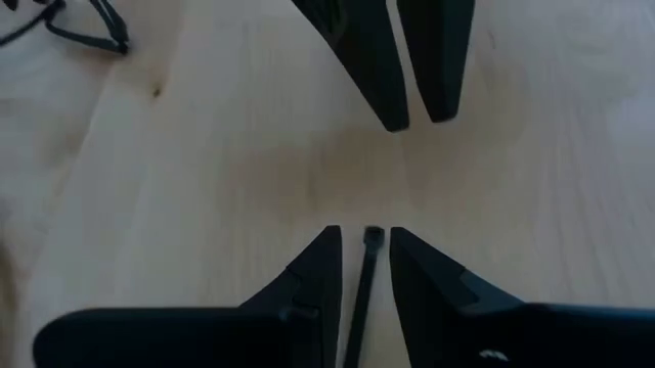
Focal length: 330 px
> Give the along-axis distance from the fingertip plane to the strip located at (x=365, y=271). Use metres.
~0.014 metres
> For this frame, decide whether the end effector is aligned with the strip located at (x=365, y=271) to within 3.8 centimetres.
yes
